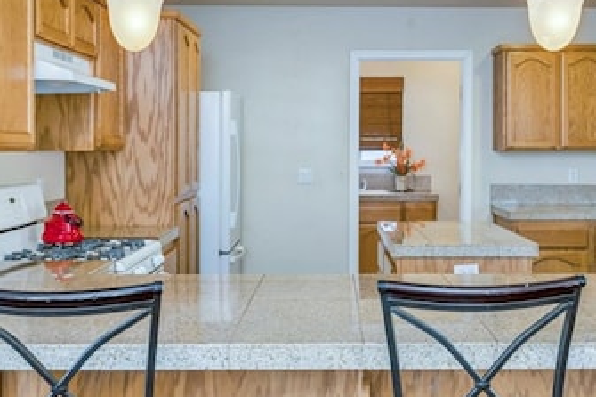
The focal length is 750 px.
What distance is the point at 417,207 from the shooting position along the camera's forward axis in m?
7.09

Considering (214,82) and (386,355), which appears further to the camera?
(214,82)

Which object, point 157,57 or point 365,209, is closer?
point 157,57

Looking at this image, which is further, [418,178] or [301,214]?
[418,178]

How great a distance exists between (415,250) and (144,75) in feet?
5.99

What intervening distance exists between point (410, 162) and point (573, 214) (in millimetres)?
2896

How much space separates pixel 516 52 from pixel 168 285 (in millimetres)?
3650

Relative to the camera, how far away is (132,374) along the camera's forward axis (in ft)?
6.32

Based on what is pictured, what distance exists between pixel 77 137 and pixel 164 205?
0.64 metres

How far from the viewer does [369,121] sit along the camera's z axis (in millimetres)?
7886

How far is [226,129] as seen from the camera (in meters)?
4.71

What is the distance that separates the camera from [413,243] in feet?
10.9

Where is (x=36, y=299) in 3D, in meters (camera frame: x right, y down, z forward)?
(-0.47, 0.18, 1.41)

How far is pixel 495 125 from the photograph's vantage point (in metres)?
5.48

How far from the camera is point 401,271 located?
3.39 m

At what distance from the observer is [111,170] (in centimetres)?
419

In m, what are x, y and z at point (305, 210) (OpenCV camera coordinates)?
(0.06, 0.09, 5.69)

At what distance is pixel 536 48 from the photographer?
16.8 feet

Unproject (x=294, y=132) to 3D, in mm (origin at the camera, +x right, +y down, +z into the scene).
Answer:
(-20, -497, 5663)

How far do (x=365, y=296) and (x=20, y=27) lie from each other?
5.31ft

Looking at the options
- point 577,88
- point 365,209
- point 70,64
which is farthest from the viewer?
point 365,209

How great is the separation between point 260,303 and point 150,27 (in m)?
0.87

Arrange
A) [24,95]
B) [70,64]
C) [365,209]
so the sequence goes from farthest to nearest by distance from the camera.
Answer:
[365,209] → [70,64] → [24,95]
